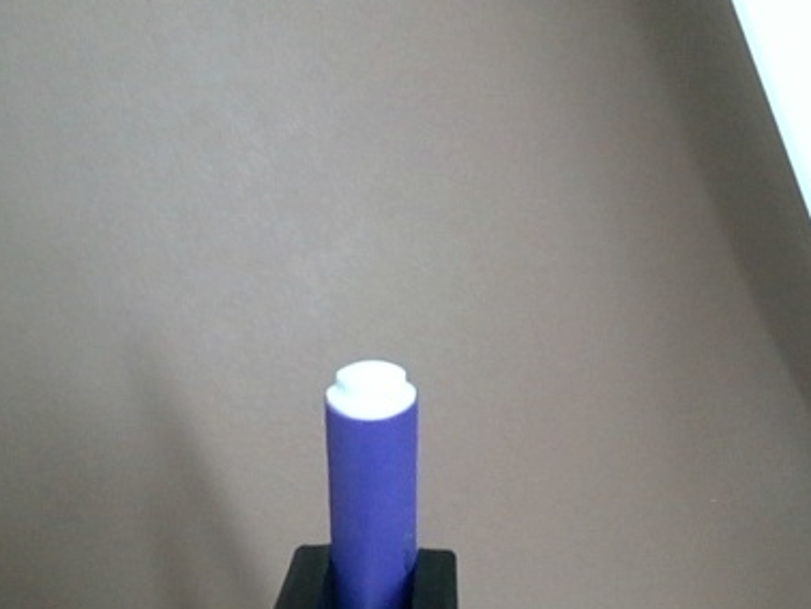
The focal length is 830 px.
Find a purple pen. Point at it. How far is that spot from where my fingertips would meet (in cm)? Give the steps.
Where the fingertips would meet: pixel (372, 600), depth ≈ 16.4 cm
Purple pen: pixel (372, 399), depth ≈ 13.6 cm
Forward = object depth - fingertip depth = 13.6 - 16.4 = -2.8 cm
Right of the fingertips ≈ 0.2 cm
Down from the fingertips ≈ -4.4 cm
Distance = √(forward² + right² + down²) = √((-2.8)² + 0.2² + (-4.4)²) = 5.2 cm
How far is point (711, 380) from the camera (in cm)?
44.2
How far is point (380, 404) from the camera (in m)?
0.136
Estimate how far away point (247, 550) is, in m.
0.373
